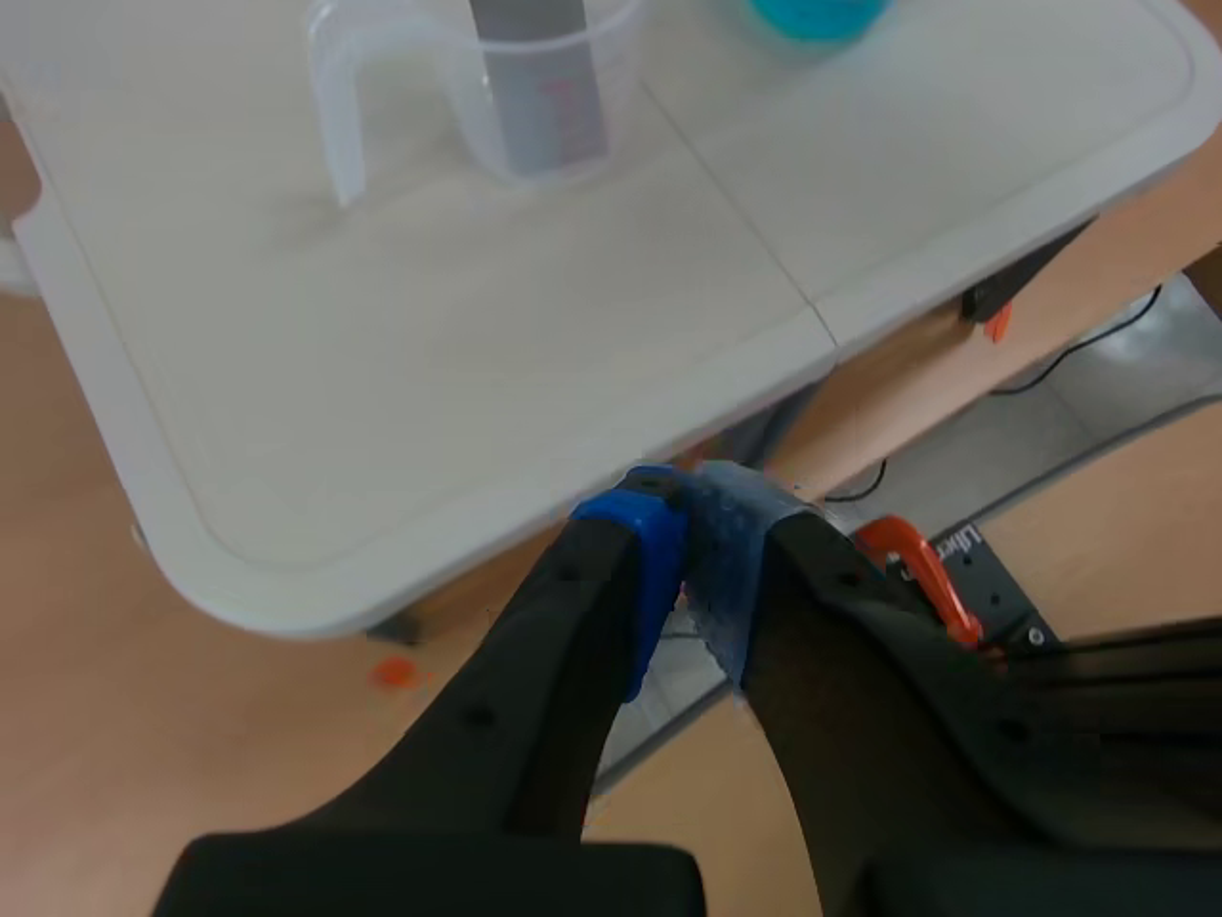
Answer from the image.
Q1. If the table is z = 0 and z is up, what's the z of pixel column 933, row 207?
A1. 0.000 m.

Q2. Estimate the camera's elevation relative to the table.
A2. 0.280 m.

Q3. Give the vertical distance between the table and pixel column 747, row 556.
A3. 0.173 m.

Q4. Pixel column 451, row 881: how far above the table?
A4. 0.229 m.

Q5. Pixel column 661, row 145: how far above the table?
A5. 0.000 m.

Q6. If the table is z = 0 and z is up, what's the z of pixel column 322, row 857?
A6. 0.227 m.

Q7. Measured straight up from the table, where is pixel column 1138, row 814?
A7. 0.219 m.

